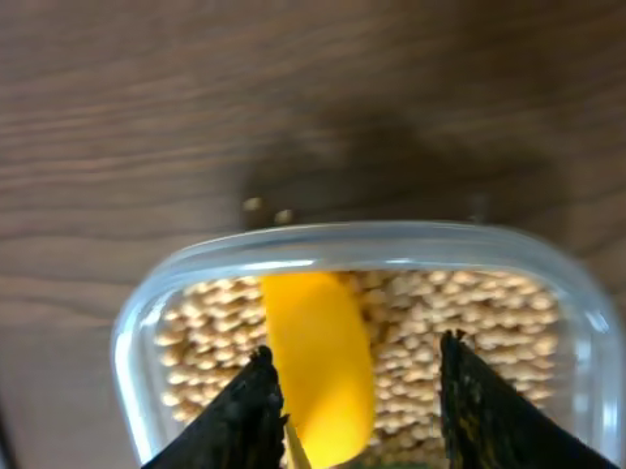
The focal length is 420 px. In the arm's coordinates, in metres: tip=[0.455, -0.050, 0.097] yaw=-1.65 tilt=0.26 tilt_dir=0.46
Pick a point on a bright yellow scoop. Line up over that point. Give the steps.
Bright yellow scoop: at (318, 343)
Spot straight below the gripper: (368, 297)
Error right in the image ≈ -0.012 m
Error up in the image ≈ -0.004 m
Image right, in the arm's axes = (cos(yaw), sin(yaw)) = (cos(-1.65), sin(-1.65)) = (-0.079, -0.997)
Image up, in the arm's axes = (-sin(yaw), cos(yaw)) = (0.997, -0.079)
Move = error right × image right + error up × image up = -0.012 × (-0.079, -0.997) + (-0.004) × (0.997, -0.079) = (-0.003, 0.012) m
New position = tip + move = (0.455, -0.050) + (-0.003, 0.012) = (0.452, -0.038) m
Length of the move = √((-0.003)² + 0.012²) = 0.012 m
Lined up before the move (within 0.02 m)? 0.012 < 0.02, so yes
